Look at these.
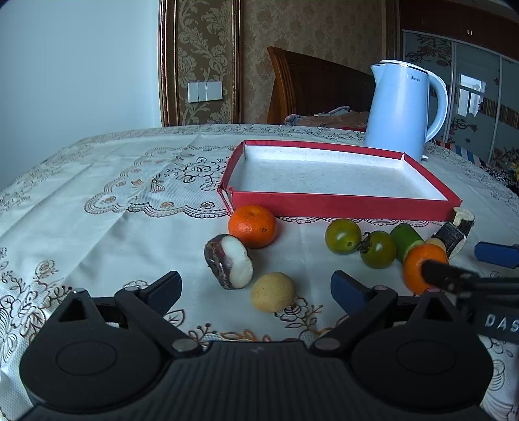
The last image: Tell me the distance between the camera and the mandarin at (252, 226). 211 millimetres
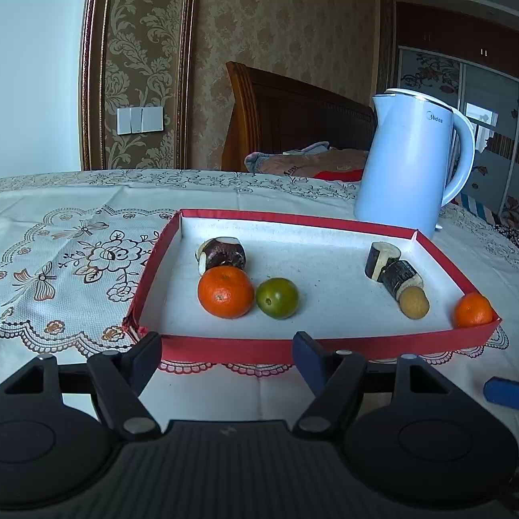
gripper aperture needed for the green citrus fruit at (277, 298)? 35 millimetres
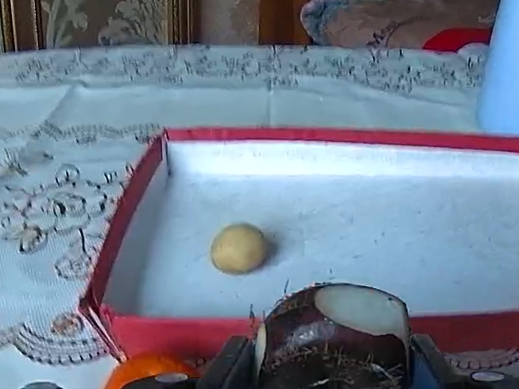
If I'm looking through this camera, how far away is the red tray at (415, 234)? 376 millimetres
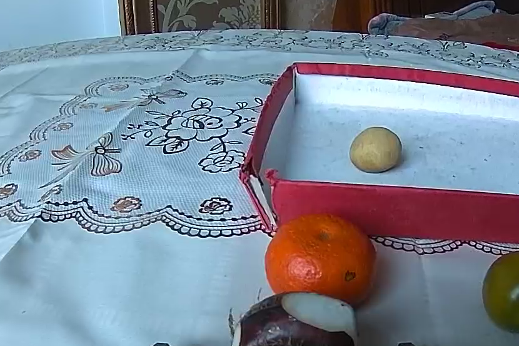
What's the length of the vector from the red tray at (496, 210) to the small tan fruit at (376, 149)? 86 millimetres
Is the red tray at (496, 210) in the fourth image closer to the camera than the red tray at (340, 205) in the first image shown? Yes
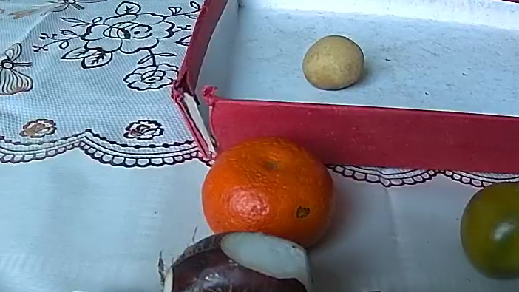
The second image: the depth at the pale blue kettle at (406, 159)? 367 millimetres
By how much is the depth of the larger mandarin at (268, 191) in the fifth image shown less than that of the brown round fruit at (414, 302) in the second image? 55 millimetres
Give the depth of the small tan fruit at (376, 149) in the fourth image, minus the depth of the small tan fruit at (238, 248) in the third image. -50 millimetres
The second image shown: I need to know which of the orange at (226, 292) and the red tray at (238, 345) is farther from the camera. The orange
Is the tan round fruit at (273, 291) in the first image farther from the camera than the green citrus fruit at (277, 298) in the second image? No
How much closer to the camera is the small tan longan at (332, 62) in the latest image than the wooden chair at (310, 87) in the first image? 1061 millimetres
